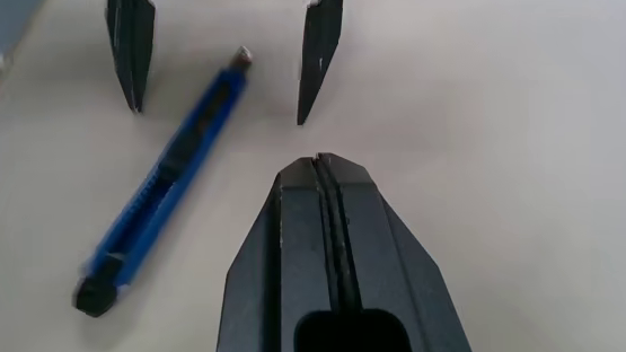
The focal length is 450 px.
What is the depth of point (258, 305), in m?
0.060
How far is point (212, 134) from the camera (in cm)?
18.8
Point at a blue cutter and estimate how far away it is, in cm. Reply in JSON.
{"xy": [133, 235], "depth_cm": 15.5}
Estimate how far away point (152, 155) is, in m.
0.179
